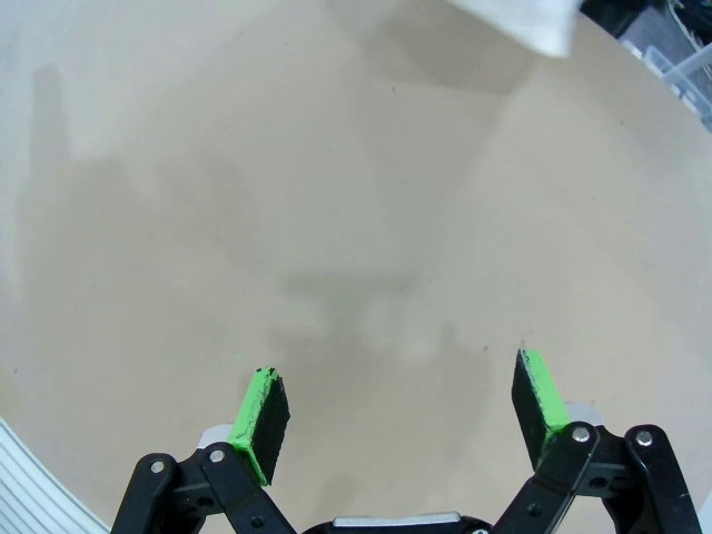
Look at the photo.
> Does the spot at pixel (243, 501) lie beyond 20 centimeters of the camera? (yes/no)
no
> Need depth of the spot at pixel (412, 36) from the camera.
29.1 centimeters
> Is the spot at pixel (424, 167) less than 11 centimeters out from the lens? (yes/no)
no
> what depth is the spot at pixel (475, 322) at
25.4 centimeters
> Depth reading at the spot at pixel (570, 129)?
27.6 centimeters
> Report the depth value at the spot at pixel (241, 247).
26.4 centimeters
